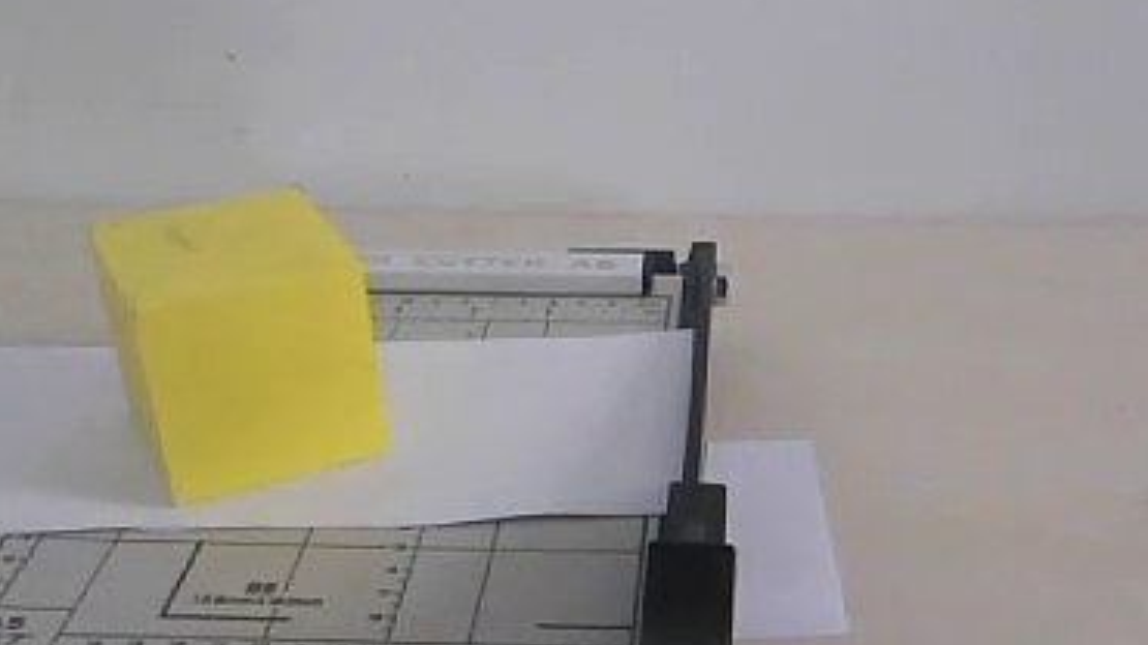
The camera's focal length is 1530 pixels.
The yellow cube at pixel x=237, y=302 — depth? Estimated at 15.6 in.
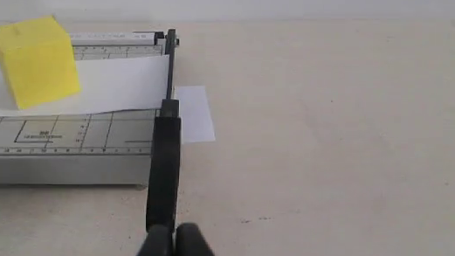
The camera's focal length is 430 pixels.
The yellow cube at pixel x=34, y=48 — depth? Estimated at 15.0 in.
